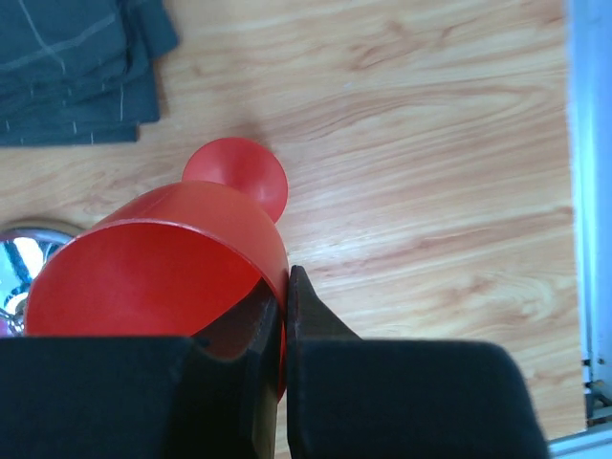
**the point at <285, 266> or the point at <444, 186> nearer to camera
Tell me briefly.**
The nearer one is the point at <285, 266>.

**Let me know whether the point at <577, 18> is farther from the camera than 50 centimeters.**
no

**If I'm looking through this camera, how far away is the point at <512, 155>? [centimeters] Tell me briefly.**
Maybe 32.5 centimeters.

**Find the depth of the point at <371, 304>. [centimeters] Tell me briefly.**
Somewhere near 34.8 centimeters.

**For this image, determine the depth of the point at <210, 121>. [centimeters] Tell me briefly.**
I'd say 29.8 centimeters.

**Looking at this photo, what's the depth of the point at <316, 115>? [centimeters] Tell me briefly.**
About 30.4 centimeters from the camera.

